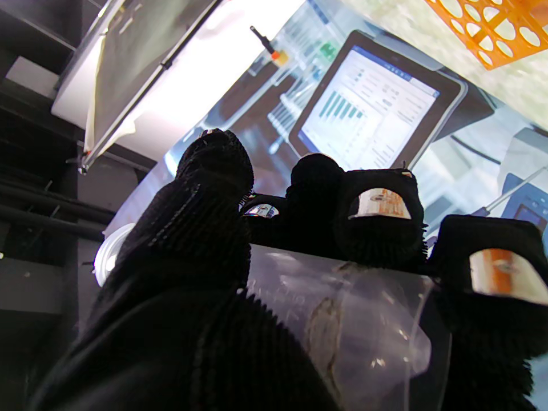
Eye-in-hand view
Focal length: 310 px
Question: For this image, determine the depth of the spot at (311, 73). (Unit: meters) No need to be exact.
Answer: 0.93

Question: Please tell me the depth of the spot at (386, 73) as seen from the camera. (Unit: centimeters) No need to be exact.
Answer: 77

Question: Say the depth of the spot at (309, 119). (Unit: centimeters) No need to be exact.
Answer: 87

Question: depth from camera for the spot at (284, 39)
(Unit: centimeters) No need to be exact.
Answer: 106

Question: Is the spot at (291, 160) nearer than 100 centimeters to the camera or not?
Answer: yes

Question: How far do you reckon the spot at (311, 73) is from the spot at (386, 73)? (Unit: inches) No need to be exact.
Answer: 10

